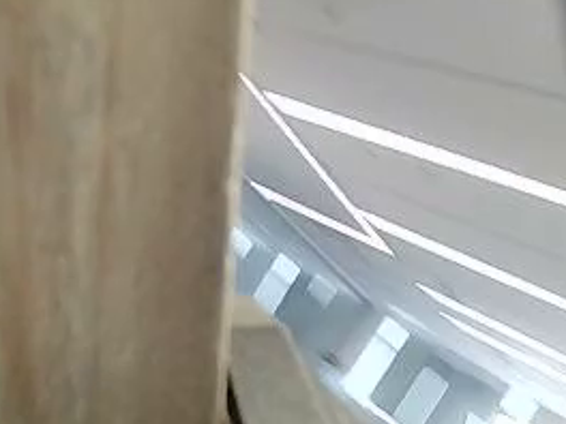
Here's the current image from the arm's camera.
**Question:** quick q: the leg near (x=82, y=285) under 4 cm from the cam?
**Answer:** No.

**Question:** What is the direct line distance between the leg near (x=82, y=285) and the point at (x=16, y=120)?
**Answer:** 1.6 cm.

**Question:** The point at (x=31, y=403): more than 3 cm from the lens or not?
**Answer:** Yes.

**Question:** How far does the point at (x=58, y=176) lie from the point of view of this shot?
**Answer:** 5.7 cm.

**Question:** How far away from the viewer does the point at (x=99, y=50) sit?
**Answer:** 5.7 cm.

**Question:** From the viewpoint of this shot, is the point at (x=179, y=392) under 12 cm away?
**Answer:** Yes.

